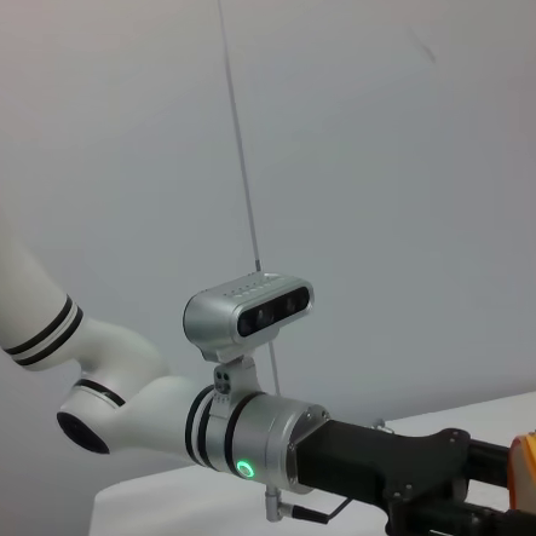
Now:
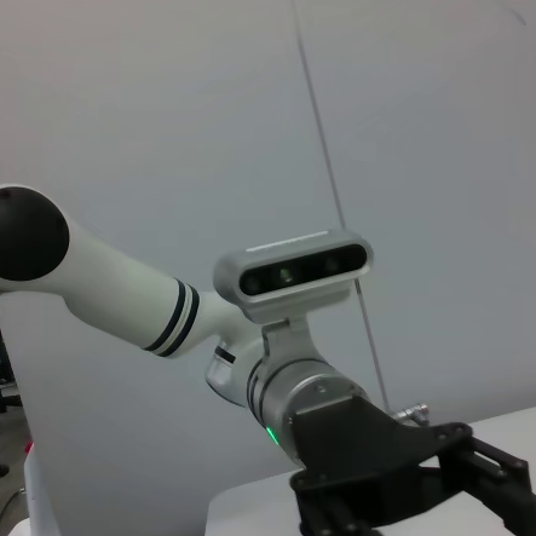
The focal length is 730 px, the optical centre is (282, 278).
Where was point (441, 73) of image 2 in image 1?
[357, 96]
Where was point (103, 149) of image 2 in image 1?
[18, 129]
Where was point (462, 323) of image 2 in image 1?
[360, 334]
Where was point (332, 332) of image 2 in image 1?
hidden
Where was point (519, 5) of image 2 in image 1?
[431, 43]
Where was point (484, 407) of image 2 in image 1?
[374, 416]
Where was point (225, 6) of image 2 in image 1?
[157, 5]
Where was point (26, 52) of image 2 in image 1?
out of view
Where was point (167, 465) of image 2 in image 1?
[54, 460]
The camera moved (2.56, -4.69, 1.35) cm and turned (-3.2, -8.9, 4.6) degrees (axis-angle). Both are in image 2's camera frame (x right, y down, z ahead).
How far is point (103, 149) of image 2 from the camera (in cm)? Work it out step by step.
In image 1: (18, 129)
Lens distortion: small
With the camera's turn undone = (18, 129) rotated by (3.2, 8.9, -4.6) degrees = (126, 110)
Shift in y = 110 − 149 = -39 px
Pixels from centre = 110 − 278 = -168 px
Depth = (focal length × move down − pixels from centre × move ahead) ÷ shift = (730 × (-4.69) − (-168) × 1.35) ÷ (-39) = (-3423.7 − (-226.8)) ÷ (-39) = -3196.9 ÷ (-39) = 82.0 cm
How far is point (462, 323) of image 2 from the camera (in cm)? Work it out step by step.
In image 1: (360, 334)
Lens distortion: small
With the camera's turn undone = (360, 334) rotated by (3.2, 8.9, -4.6) degrees = (480, 283)
Shift in y = 283 − 323 = -40 px
Pixels from centre = 283 − 278 = 5 px
Depth = (focal length × move down − pixels from centre × move ahead) ÷ shift = (730 × (-4.69) − 5 × 1.35) ÷ (-40) = (-3423.7 − 6.75) ÷ (-40) = -3430.45 ÷ (-40) = 85.8 cm
